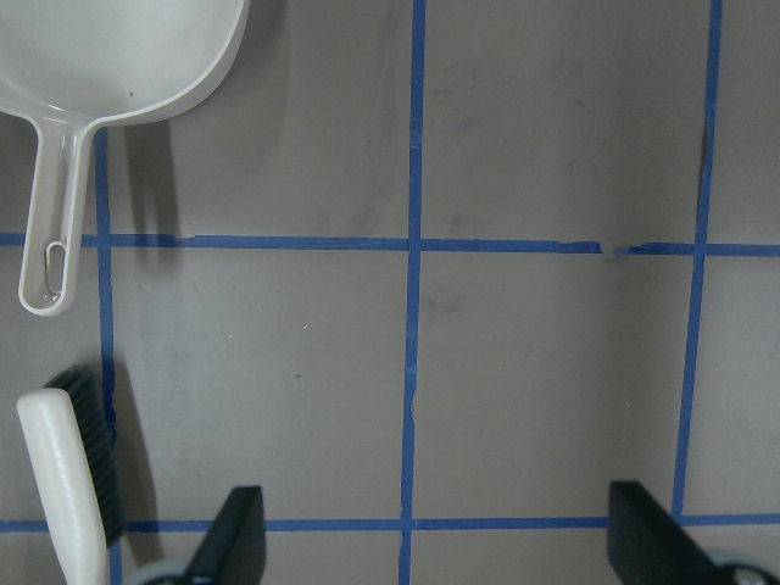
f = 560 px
how far from the dustpan handle near (53, 243) are the gripper tips right now
No need to be exact.
Roughly 13 in.

how far do the fingers have to go forward to get to the brush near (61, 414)
No need to be exact.
Approximately 9 in.

Should the end effector go left or right so it's aligned with the brush?
Confirmed: left.

